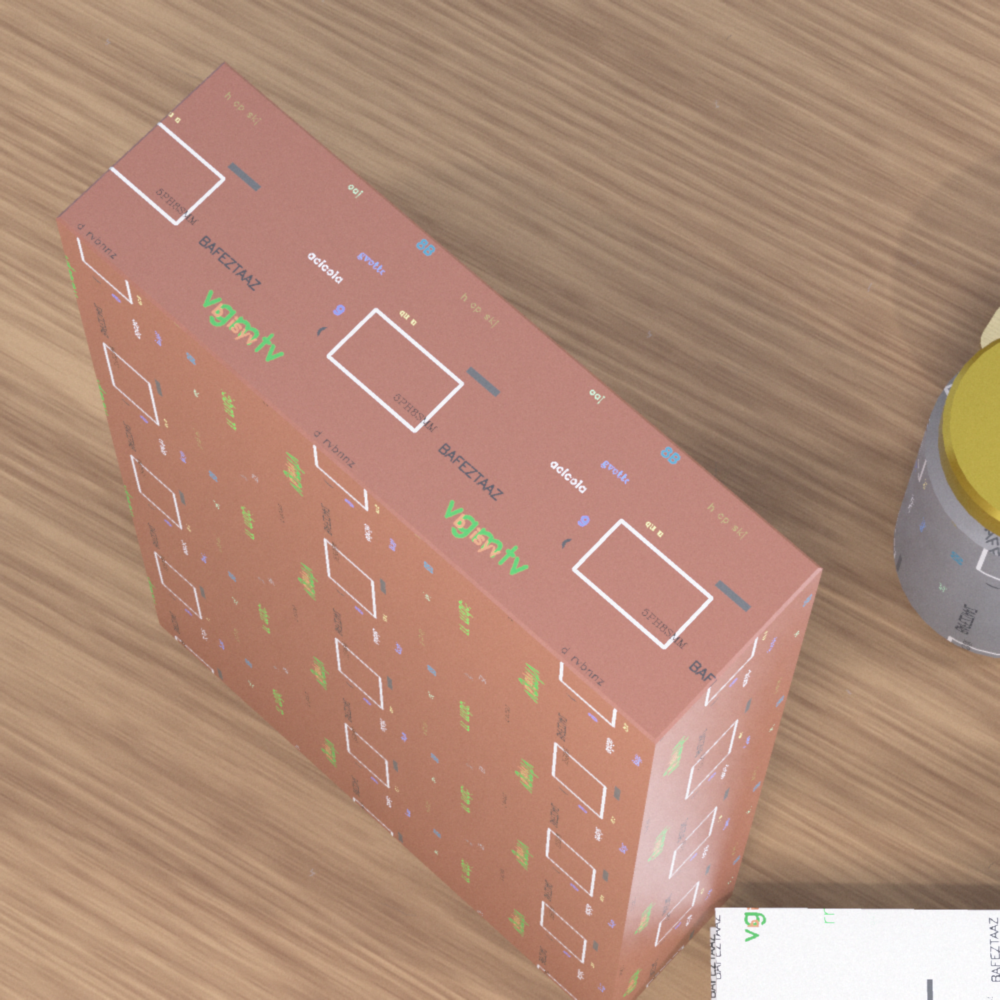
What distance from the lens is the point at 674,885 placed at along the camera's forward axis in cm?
100.6

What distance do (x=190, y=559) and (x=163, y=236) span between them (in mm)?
200

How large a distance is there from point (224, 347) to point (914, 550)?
1.119ft

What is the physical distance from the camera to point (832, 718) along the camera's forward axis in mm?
1149

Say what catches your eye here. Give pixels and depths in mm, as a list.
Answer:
- box (433, 541): 837 mm

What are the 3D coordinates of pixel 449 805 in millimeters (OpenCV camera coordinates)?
(-15, 90, 1035)

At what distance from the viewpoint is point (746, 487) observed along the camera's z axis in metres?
1.177

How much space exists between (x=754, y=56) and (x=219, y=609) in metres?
0.306

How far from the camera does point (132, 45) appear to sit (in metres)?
1.234

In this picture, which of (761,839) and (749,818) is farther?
(761,839)

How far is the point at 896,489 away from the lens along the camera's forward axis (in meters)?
1.177

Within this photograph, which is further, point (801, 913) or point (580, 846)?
point (801, 913)

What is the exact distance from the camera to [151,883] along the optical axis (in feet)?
3.698

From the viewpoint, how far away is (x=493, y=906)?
1.098 metres

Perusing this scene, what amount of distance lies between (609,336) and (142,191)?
351 mm

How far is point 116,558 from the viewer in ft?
3.826

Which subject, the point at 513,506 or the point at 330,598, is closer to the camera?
the point at 513,506

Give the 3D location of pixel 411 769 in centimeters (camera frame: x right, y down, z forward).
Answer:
(-2.6, 7.9, 103.7)
